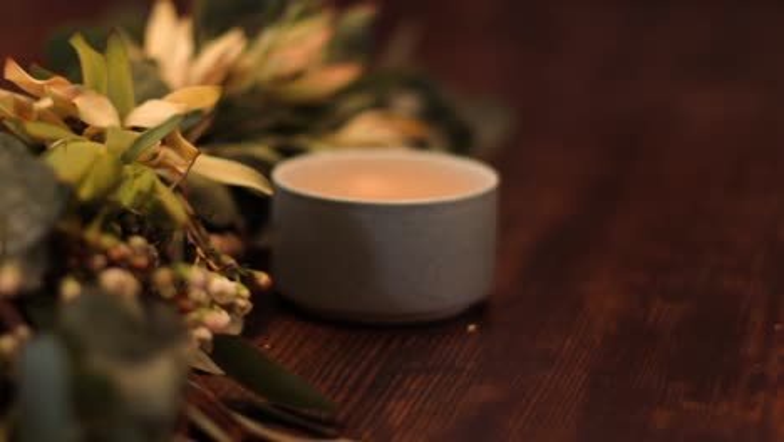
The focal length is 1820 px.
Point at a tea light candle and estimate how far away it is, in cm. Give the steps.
Pixel: (384, 233)
Edges: (275, 233), (495, 235)
Span in the image = √((495 − 275)² + (235 − 233)²) = 220 px
True span ≈ 7.5 cm
Distance from the camera = focal length × true span / span in the image = 1820 × 7.5 / 220 = 62.0 cm
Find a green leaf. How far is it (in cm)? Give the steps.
Pixel: (265, 375)
Edges: (213, 344), (332, 412)
Span in the image = √((332 − 213)² + (412 − 344)²) = 137 px
True span ≈ 4.2 cm
Distance from the camera = focal length × true span / span in the image = 1820 × 4.2 / 137 = 55.8 cm
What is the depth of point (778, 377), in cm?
59.1
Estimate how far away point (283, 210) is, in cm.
63.0
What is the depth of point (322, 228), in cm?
61.6
